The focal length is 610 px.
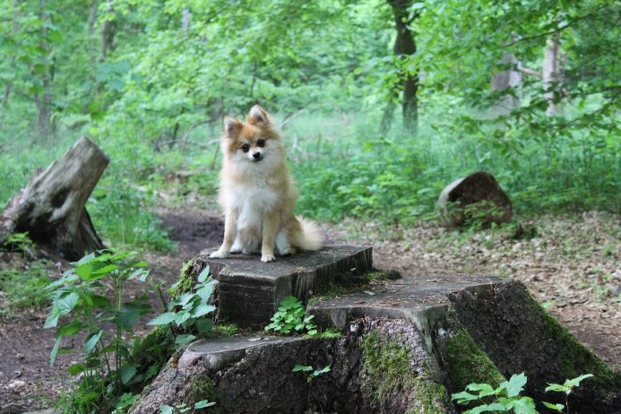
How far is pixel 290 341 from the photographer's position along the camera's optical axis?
123 inches

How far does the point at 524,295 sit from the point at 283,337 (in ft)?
5.40

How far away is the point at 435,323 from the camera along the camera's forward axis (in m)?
3.18

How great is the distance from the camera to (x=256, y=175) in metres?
4.32

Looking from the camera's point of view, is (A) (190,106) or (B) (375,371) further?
(A) (190,106)

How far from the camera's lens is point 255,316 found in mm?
3439

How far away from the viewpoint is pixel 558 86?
29.2 feet

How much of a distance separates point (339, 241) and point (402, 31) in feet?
22.6

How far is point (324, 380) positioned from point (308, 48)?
56.0ft

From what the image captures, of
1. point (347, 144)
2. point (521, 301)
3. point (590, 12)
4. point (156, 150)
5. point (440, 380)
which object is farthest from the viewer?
point (156, 150)

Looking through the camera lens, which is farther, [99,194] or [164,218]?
[164,218]

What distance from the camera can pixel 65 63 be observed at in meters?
23.0

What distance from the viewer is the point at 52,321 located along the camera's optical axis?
3.11m

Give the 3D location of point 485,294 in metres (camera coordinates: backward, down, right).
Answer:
(-3.72, 0.53, 1.07)

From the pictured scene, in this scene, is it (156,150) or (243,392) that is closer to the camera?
(243,392)

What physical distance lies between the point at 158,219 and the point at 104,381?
643cm

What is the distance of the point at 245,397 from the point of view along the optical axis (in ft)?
9.93

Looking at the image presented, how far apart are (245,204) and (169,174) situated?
1211 cm

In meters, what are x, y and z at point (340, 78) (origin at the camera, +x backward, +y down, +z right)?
(-18.89, -3.98, 0.91)

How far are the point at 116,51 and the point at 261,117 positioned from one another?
2035 cm

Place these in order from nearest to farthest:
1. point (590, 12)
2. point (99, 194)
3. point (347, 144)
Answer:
1. point (590, 12)
2. point (99, 194)
3. point (347, 144)

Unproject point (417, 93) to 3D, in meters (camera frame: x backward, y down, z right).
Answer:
(-12.80, -2.37, 2.23)

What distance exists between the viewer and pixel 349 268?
4.08 metres
